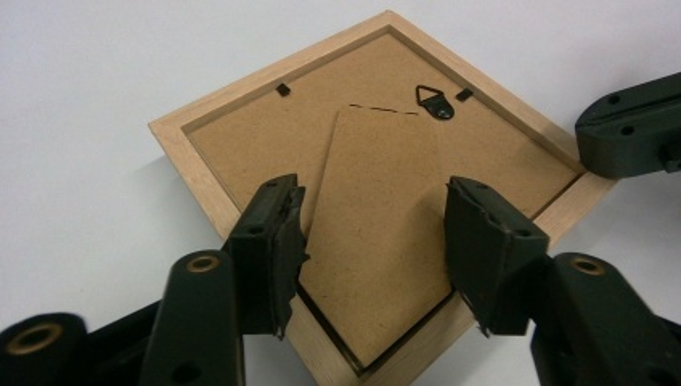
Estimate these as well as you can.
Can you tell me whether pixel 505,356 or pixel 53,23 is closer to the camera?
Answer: Pixel 505,356
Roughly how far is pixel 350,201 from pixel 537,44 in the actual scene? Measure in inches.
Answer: Approx. 6.8 in
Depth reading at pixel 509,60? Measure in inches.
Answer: Approx. 7.6 in
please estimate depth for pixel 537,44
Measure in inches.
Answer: Approx. 7.9 in
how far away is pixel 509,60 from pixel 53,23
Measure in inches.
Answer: Approx. 10.6 in
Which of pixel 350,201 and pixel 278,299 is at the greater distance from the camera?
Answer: Pixel 350,201
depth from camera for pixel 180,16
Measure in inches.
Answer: Approx. 8.3 in
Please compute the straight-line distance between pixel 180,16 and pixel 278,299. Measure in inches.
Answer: Approx. 8.2 in
